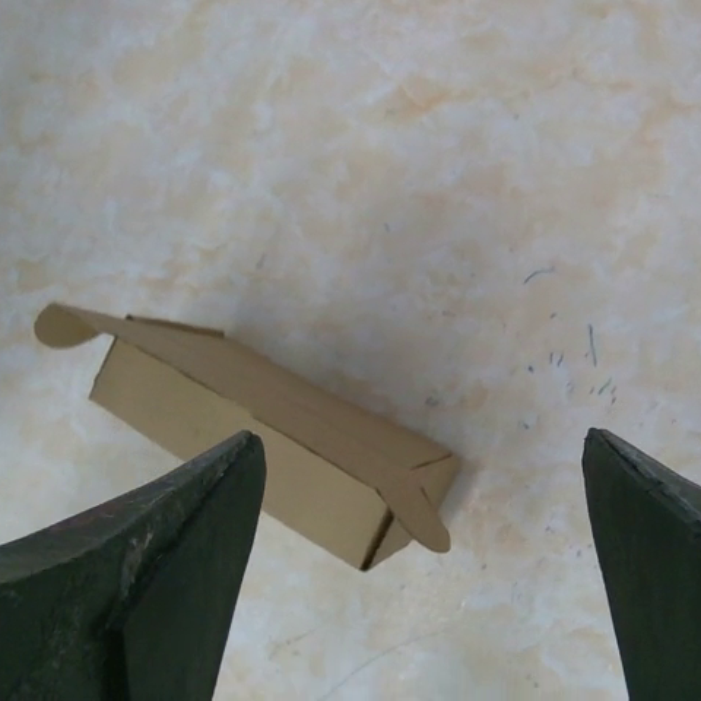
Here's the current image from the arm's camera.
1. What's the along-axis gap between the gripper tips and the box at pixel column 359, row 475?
1.9 inches.
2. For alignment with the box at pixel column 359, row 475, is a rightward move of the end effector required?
No.
